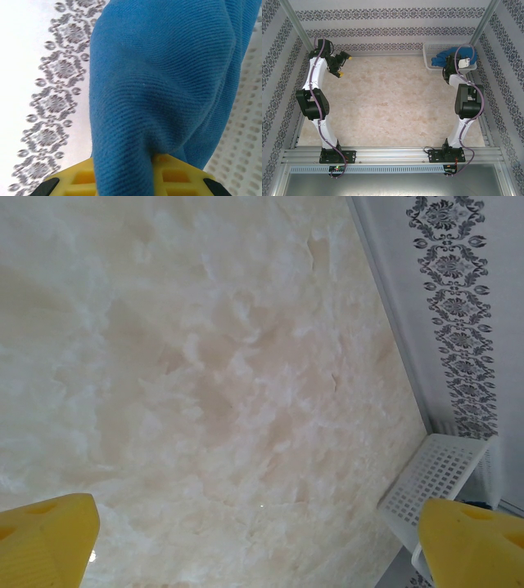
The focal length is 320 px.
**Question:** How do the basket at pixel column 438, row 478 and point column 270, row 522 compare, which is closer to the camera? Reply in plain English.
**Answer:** Point column 270, row 522.

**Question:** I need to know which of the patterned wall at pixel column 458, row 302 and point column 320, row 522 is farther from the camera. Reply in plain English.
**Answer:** Point column 320, row 522 is more distant.

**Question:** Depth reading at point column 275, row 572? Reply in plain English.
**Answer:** It's 474mm away.

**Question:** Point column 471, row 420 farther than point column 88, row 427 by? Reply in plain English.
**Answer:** It's 319mm deeper.

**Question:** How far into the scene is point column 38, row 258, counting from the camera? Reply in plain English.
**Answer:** About 192mm from the camera.

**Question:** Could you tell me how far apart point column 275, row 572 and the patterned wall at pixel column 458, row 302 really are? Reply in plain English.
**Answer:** About 438mm.

